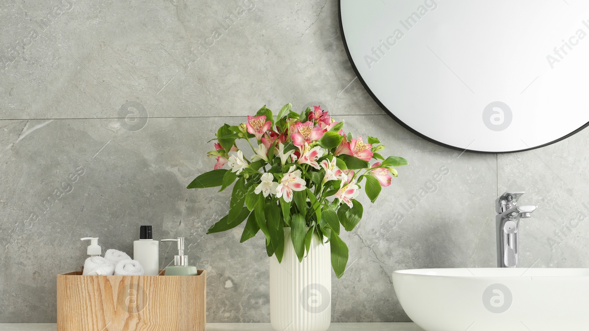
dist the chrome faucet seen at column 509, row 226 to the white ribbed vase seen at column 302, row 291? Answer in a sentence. The segment joining the chrome faucet seen at column 509, row 226 and the white ribbed vase seen at column 302, row 291 has a length of 54 centimeters.
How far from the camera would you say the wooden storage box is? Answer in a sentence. The camera is separated from the wooden storage box by 136 centimeters.
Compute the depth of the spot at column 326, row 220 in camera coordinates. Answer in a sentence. The spot at column 326, row 220 is at a depth of 131 centimeters.
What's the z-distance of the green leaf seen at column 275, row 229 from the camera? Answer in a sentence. The estimated depth of the green leaf seen at column 275, row 229 from the camera is 131 centimeters.
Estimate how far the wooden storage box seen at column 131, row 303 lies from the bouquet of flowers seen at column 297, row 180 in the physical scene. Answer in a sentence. In the real scene, the bouquet of flowers seen at column 297, row 180 and the wooden storage box seen at column 131, row 303 are separated by 43 centimeters, point to point.
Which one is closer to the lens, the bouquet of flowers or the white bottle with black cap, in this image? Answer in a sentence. Between the bouquet of flowers and the white bottle with black cap, the one more in the foreground is the bouquet of flowers.
